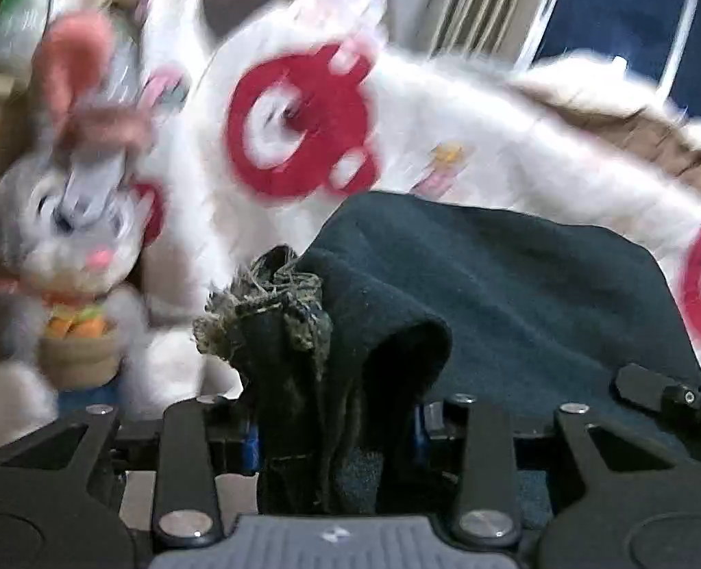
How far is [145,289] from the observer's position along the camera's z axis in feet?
2.118

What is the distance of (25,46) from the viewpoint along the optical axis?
1.366ft

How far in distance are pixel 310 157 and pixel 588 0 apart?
1935 mm

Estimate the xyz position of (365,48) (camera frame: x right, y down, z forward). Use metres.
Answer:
(0.021, -0.302, 0.619)

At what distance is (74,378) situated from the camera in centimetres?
47.2

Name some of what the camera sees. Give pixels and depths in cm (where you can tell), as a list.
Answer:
- grey plush rabbit (73,239): 46.9 cm
- dark window (668,11)
- folded dark jeans (497,298)

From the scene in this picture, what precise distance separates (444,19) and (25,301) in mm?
1984

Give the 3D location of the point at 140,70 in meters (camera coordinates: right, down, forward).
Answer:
(-0.282, -0.286, 0.614)

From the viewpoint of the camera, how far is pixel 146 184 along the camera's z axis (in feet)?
2.002

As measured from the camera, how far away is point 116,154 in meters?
0.478

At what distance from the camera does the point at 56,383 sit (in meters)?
0.462

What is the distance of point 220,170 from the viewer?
63.8 centimetres

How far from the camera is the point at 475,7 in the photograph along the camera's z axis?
74.95 inches

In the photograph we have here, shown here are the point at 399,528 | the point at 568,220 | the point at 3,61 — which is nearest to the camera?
the point at 399,528

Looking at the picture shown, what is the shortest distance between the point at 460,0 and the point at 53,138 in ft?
6.351

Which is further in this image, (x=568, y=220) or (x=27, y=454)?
(x=568, y=220)

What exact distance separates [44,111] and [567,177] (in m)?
0.583

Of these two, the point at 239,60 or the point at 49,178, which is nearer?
the point at 49,178
